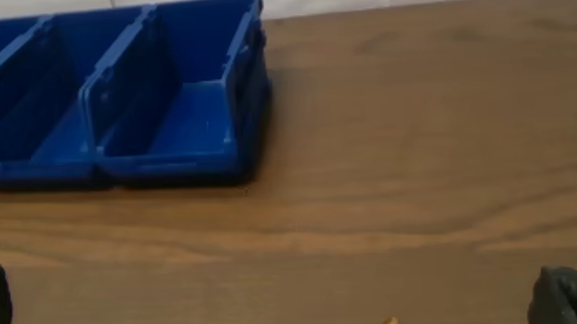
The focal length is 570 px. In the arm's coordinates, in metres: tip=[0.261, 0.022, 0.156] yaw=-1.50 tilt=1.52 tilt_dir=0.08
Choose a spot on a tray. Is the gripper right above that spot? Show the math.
Tray: at (193, 131)
Spot straight below the gripper: below the image
Error right in the image ≈ -0.101 m
Error up in the image ≈ 0.298 m
Image right, in the arm's axes = (cos(yaw), sin(yaw)) = (cos(-1.50), sin(-1.50)) = (0.071, -0.997)
Image up, in the arm's axes = (-sin(yaw), cos(yaw)) = (0.997, 0.071)
Move = error right * image right + error up * image up = -0.101 * (0.071, -0.997) + 0.298 * (0.997, 0.071) = (0.290, 0.122) m
Goal = tip + move = (0.261, 0.022) + (0.290, 0.122) = (0.551, 0.144) m
Length of the move = sqrt(0.290^2 + 0.122^2) = 0.315 m
Lined up (within 0.02 m)? 0.315 >= 0.02, so no
